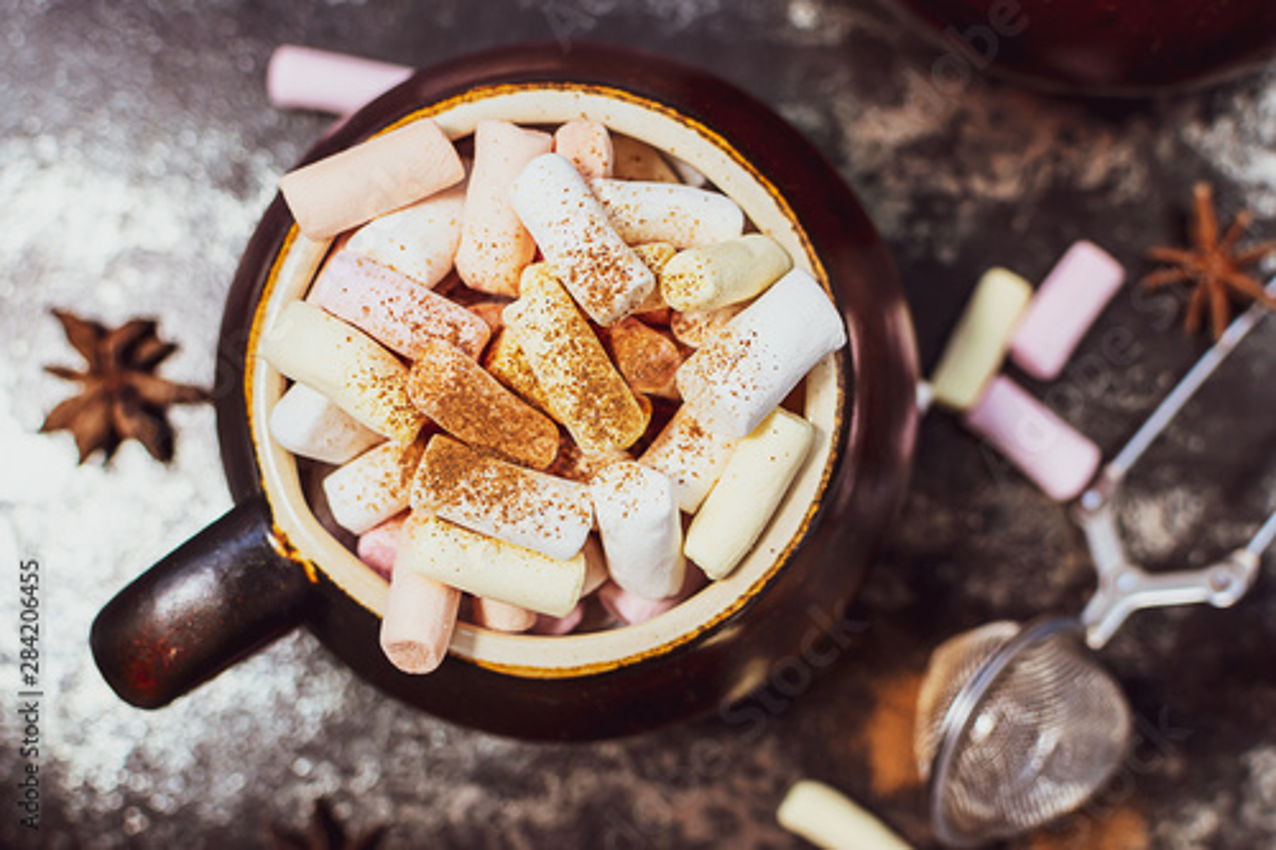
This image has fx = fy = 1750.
how far is the pink marshmallow near (394,307) from the marshmallow near (488,565) in real life
In centimetres, please. Answer: approx 3.8 cm
how far is the star anise near (118,389) from the point at (105,19) in real life
In centimetres, please. Answer: approx 7.6 cm
how far is the glazed pottery mug near (583,667) from the pile of marshmallows near (537,368) in real life
In centimetres, please. Answer: approx 4.5 cm
